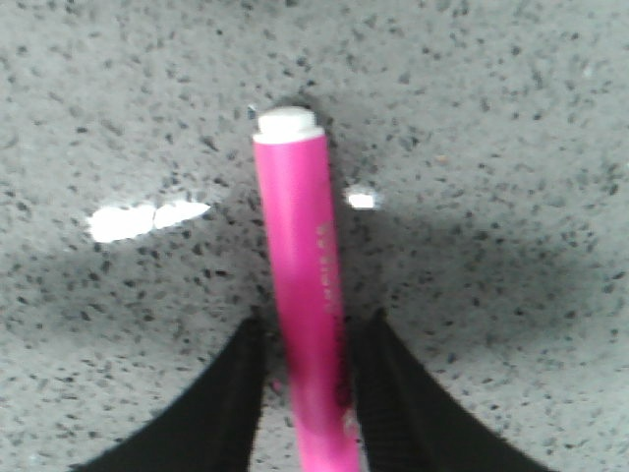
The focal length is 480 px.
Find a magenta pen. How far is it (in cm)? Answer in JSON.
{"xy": [289, 143], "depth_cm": 10.0}
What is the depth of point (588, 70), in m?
0.11
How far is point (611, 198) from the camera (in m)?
0.12
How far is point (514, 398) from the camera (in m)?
0.13
